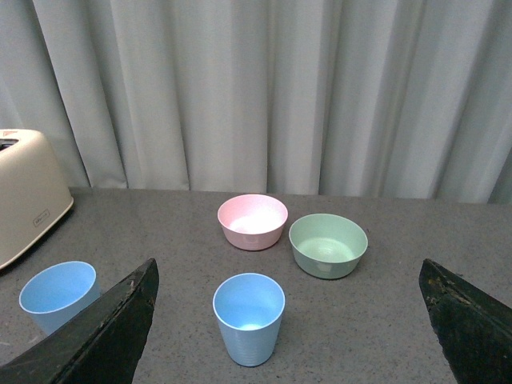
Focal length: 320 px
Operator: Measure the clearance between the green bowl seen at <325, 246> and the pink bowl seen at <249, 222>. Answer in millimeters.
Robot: ~11 millimetres
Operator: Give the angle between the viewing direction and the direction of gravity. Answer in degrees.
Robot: ~60°
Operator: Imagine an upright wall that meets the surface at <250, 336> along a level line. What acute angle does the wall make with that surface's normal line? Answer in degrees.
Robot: ~85°
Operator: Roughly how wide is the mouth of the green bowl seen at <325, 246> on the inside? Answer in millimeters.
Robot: ~114 millimetres
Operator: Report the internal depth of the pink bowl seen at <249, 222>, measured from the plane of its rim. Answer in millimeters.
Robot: ~43 millimetres
